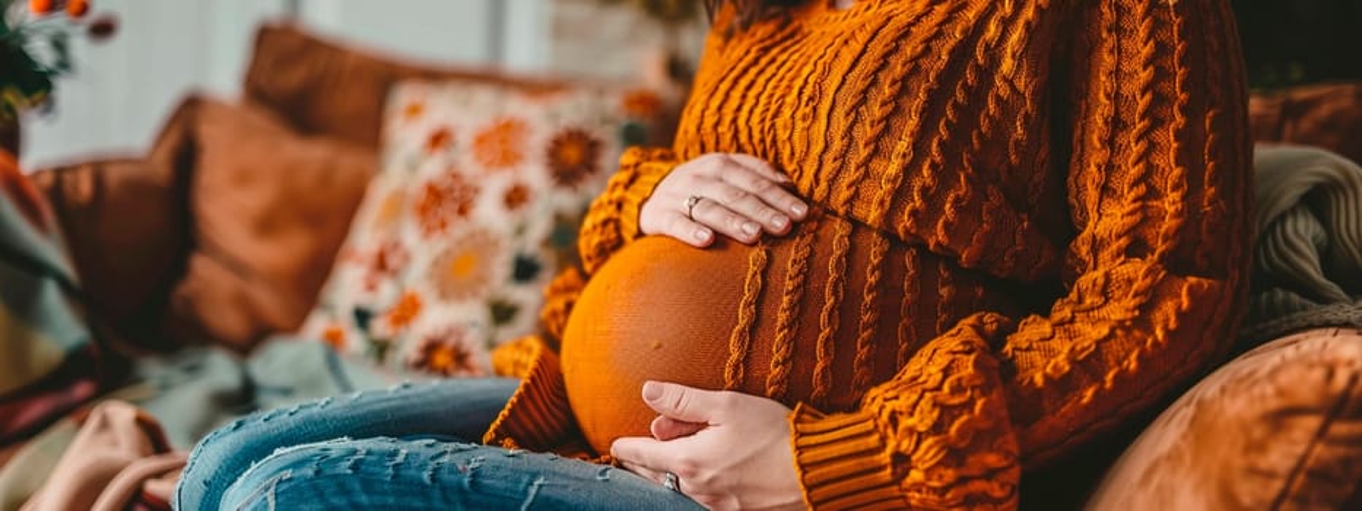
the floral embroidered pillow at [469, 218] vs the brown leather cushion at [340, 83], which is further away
The brown leather cushion.
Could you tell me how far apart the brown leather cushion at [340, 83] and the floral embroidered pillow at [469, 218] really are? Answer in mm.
About 416 mm.
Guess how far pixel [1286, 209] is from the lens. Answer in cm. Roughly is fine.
About 125 cm.
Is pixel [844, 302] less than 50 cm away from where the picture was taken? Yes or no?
No.
